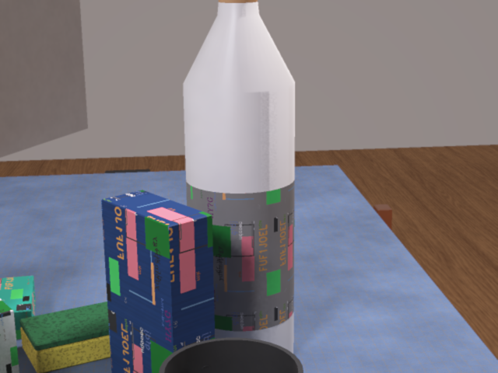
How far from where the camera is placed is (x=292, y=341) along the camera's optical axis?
711 mm

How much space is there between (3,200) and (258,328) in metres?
0.61

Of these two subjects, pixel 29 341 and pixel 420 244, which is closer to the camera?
pixel 29 341

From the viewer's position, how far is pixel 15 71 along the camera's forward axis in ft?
17.09

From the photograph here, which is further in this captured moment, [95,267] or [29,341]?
[95,267]

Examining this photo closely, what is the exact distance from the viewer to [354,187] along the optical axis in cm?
120.8

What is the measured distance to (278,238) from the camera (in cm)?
66.1

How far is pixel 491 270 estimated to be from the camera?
130.09 inches

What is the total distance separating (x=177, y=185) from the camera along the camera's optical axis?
122.8 cm

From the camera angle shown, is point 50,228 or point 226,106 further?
point 50,228

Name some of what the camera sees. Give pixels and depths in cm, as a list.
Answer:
- sponge [67,337]: 69.0 cm

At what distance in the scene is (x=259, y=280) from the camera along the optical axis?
660mm

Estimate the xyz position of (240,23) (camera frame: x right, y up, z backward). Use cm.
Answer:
(-0.6, 12.2, -62.8)

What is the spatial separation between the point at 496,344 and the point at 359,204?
5.783 ft

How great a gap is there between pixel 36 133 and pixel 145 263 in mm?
5070

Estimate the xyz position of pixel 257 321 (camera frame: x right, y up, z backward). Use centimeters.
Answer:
(0.7, -10.8, -67.0)

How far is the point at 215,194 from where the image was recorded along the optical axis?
643 mm

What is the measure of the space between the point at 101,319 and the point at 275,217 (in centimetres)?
18.6
